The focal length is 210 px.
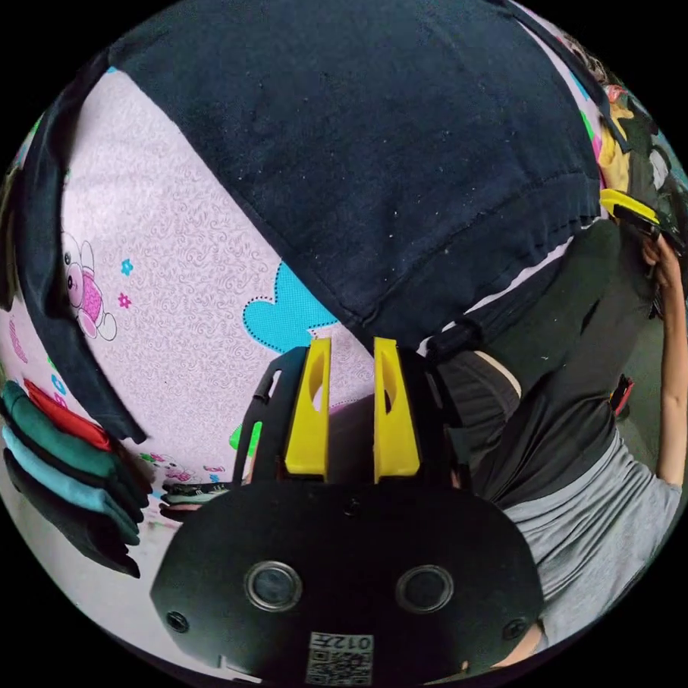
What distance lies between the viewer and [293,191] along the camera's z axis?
138mm

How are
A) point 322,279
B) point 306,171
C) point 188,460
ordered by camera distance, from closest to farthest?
point 306,171
point 322,279
point 188,460

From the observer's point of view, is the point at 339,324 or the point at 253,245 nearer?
the point at 253,245

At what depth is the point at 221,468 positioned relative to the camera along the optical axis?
36.7cm

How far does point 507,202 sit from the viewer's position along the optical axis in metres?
0.15

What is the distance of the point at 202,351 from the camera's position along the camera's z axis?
20.9cm

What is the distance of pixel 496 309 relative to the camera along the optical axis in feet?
0.67

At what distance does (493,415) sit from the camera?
0.20m

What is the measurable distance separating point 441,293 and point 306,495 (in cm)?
21.3

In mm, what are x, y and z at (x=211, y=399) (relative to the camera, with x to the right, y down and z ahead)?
(-180, 75, 251)

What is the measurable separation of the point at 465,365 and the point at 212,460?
475 mm

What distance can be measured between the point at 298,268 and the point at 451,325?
0.18 m

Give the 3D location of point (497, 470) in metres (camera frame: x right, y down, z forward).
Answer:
(0.241, 0.199, 0.246)

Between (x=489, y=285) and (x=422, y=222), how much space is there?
11.5 cm

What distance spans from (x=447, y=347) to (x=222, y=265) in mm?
249

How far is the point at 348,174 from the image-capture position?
136mm

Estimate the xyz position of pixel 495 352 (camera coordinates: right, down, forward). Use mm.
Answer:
(187, 10, 223)

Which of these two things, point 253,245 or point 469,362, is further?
point 469,362

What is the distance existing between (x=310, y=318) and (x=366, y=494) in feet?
0.59

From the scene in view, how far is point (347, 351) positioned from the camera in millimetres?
243

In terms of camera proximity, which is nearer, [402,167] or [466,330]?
[402,167]

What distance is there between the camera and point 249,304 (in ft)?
0.63

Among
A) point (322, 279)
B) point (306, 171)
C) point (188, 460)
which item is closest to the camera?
point (306, 171)
